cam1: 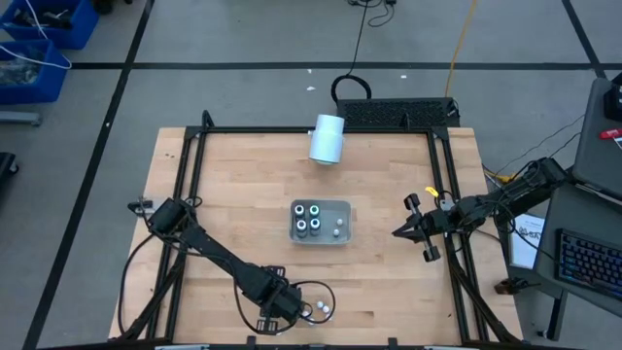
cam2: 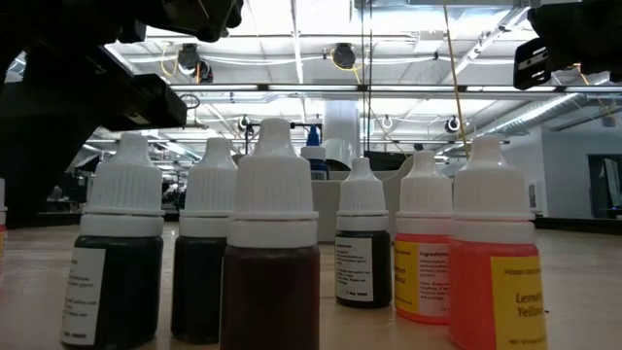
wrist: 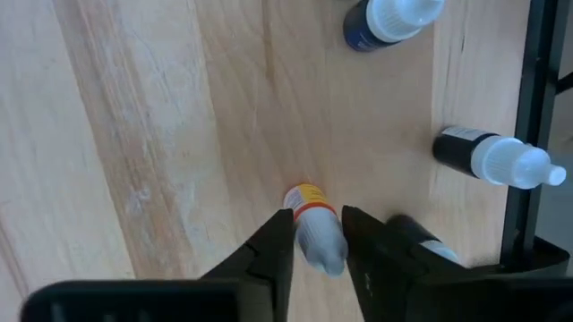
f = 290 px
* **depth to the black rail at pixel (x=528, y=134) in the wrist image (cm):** 13.9
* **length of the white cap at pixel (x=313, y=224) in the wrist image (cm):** 2.3
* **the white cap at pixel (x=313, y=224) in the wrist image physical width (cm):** 1.4
